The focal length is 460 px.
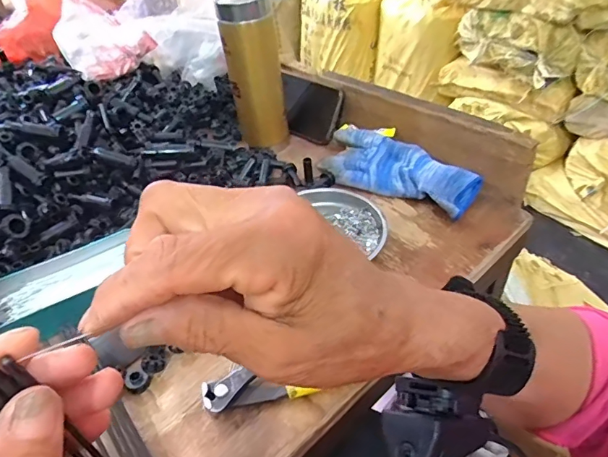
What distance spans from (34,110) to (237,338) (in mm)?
592

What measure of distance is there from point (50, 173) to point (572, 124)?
164.5 centimetres

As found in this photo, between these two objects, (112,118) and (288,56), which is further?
(288,56)

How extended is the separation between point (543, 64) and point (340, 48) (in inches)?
32.16

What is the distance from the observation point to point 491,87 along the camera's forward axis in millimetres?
1710

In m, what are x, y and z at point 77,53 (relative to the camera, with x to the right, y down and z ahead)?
(-0.323, -0.249, 0.667)

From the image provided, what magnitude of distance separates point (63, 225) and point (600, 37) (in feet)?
5.097

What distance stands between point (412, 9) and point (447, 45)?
17.8 centimetres

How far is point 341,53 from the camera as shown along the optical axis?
1996 millimetres

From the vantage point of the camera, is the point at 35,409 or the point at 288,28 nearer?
the point at 35,409

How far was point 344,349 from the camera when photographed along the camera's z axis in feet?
0.532

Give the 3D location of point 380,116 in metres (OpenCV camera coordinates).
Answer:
(0.097, -0.141, 0.592)

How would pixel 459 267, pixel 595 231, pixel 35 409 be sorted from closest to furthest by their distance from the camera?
pixel 35 409, pixel 459 267, pixel 595 231

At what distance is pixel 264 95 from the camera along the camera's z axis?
1.948 feet

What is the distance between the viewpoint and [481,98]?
1773mm

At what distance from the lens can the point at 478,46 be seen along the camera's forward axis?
1.587 metres

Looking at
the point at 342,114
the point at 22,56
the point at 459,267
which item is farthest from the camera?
the point at 22,56

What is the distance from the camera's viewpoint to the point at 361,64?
2.019 meters

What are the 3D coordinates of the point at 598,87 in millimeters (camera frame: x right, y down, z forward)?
(924, -441, 1470)

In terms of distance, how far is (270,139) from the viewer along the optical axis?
0.629m

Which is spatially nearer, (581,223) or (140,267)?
(140,267)

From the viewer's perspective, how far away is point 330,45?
78.22 inches

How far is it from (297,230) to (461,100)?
6.057 feet
